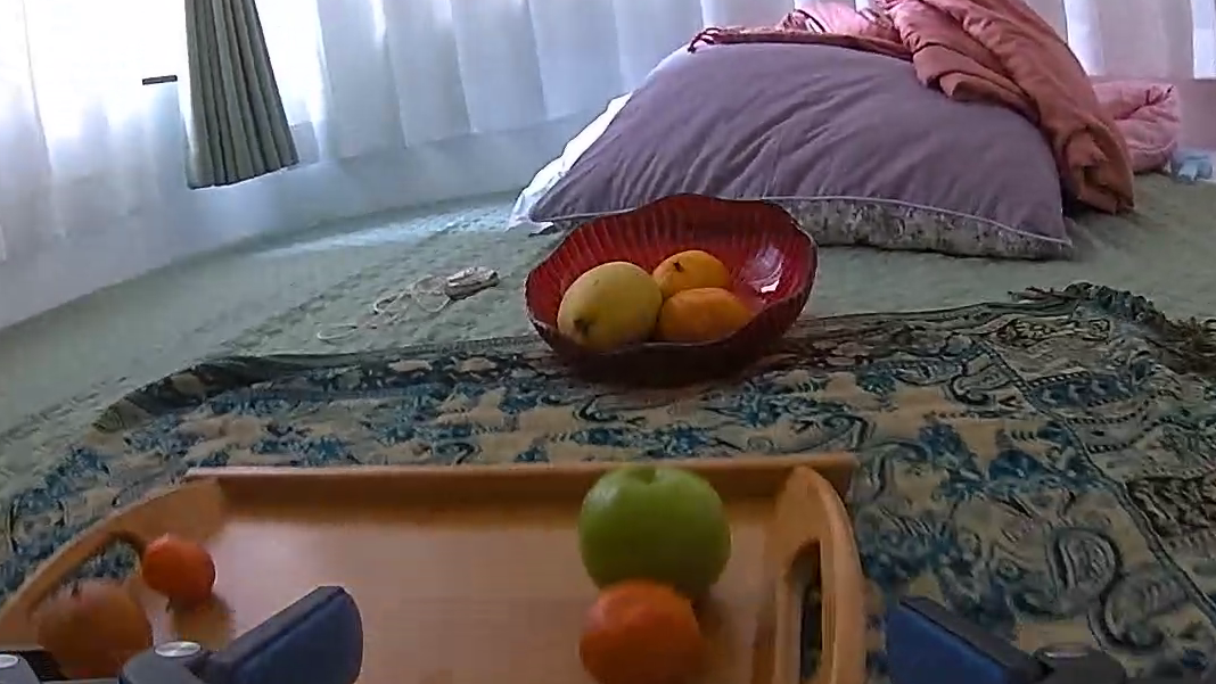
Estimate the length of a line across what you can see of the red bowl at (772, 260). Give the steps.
True span: about 21.2 cm
Edge pixels: (540, 335), (815, 246)
Apparent span = sqrt((815 - 540)^2 + (335 - 246)^2) = 289 px
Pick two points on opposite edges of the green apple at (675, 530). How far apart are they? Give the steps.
True span: about 5.6 cm
Edge pixels: (579, 520), (729, 537)
Apparent span = sqrt((729 - 579)^2 + (537 - 520)^2) = 151 px
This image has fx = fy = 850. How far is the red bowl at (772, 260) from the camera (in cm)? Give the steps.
Distance from the camera = focal length * true span / apparent span = 850 * 21.2 / 289 = 62.4 cm
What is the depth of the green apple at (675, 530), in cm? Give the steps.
Distance from the camera = focal length * true span / apparent span = 850 * 5.6 / 151 = 31.5 cm
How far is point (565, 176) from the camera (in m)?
1.118
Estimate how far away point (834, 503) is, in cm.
32.1
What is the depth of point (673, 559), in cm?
29.8
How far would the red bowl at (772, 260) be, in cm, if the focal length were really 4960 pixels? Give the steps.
Distance from the camera = focal length * true span / apparent span = 4960 * 21.2 / 289 = 363.8 cm
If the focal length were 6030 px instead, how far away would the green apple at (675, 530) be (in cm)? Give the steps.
Distance from the camera = focal length * true span / apparent span = 6030 * 5.6 / 151 = 223.6 cm
